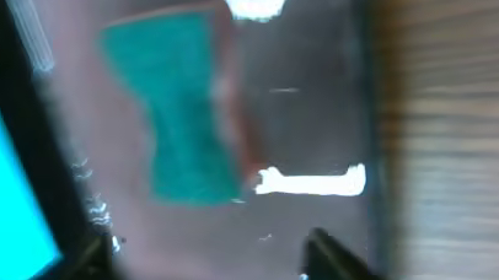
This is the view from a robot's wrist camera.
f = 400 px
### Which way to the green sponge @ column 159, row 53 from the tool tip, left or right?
Left

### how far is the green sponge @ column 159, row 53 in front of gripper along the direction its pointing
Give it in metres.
0.120 m

